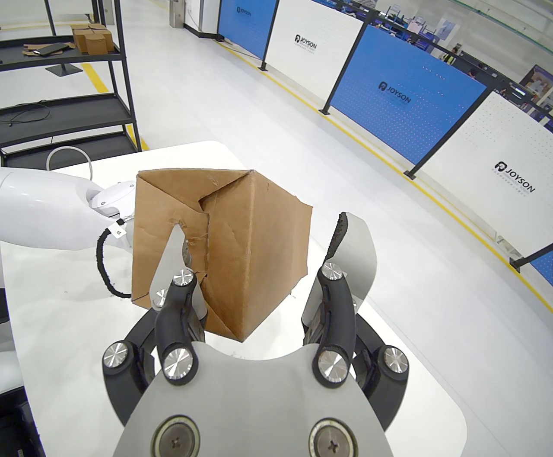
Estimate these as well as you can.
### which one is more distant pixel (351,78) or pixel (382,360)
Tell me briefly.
Checking pixel (351,78) against pixel (382,360), the farther from the camera turns out to be pixel (351,78).

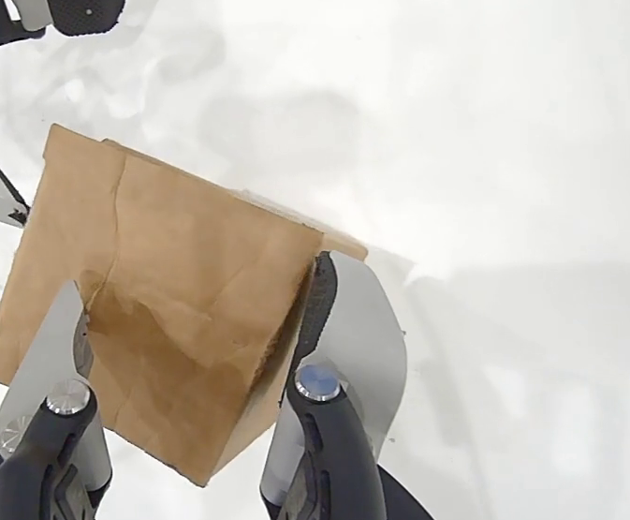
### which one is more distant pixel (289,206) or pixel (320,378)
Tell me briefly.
Checking pixel (289,206) against pixel (320,378), the farther from the camera turns out to be pixel (289,206).

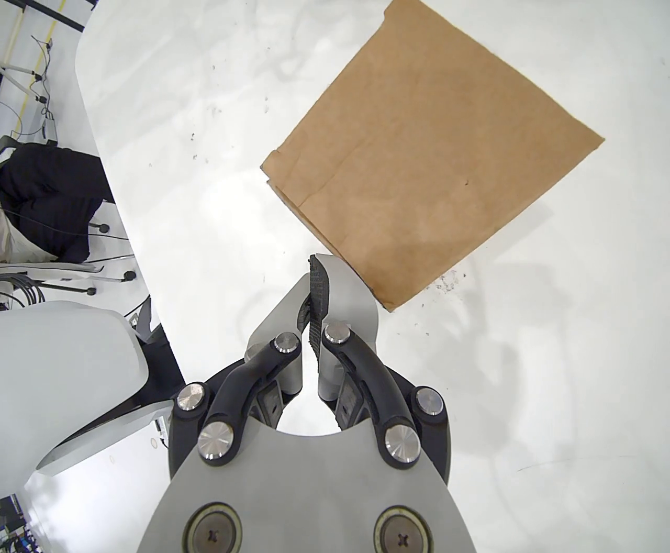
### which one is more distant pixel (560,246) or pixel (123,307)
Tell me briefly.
Checking pixel (560,246) against pixel (123,307), the farther from the camera turns out to be pixel (123,307).

